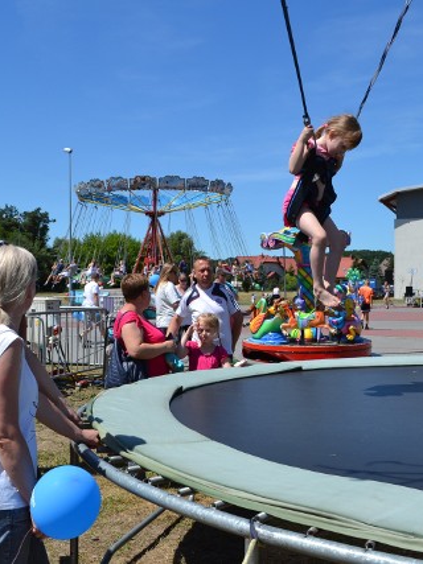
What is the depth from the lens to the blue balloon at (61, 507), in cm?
148.9
